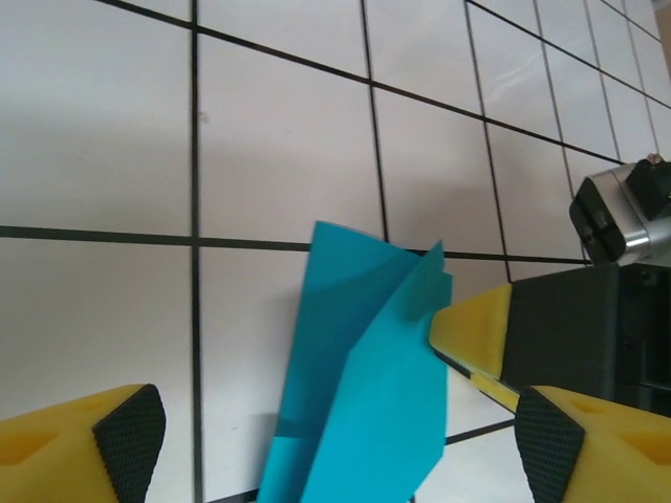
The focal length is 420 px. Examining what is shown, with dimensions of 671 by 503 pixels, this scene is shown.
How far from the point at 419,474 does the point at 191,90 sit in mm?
207

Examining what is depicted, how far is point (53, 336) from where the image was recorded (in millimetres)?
137

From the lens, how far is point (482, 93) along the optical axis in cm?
29.8

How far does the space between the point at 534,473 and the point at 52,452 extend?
3.58 inches

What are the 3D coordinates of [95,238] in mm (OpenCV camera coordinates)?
(-86, -6, 149)

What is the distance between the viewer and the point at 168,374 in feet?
0.501

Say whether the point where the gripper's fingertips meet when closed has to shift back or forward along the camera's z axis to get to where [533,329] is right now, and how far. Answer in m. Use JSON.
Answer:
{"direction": "forward", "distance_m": 0.050}

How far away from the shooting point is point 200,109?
0.181 metres

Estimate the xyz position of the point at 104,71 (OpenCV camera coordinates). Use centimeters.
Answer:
(-9.1, -7.2, 16.2)

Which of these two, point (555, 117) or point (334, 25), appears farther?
point (555, 117)

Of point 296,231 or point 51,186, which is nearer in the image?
point 51,186

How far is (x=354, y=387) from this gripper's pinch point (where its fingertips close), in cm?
8.4

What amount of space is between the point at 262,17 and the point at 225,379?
0.576 ft

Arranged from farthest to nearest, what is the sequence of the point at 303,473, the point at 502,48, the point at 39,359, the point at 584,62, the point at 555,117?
the point at 584,62 → the point at 555,117 → the point at 502,48 → the point at 303,473 → the point at 39,359

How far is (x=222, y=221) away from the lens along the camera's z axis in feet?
0.576

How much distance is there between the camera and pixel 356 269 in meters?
0.206

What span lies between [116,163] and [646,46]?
0.621m

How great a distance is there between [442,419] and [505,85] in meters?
0.250

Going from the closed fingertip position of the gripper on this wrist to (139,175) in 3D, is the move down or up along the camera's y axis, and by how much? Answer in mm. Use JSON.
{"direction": "up", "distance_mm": 65}

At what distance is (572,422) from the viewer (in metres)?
0.073

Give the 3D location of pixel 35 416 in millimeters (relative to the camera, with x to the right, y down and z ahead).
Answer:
(-55, 30, 75)

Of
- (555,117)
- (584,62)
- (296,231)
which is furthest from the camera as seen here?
(584,62)

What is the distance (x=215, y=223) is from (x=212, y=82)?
0.066 metres

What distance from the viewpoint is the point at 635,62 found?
476 millimetres

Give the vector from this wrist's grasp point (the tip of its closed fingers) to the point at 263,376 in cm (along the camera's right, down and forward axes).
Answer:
(-3.0, 1.7, 7.8)

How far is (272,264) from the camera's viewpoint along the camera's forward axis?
7.23 inches
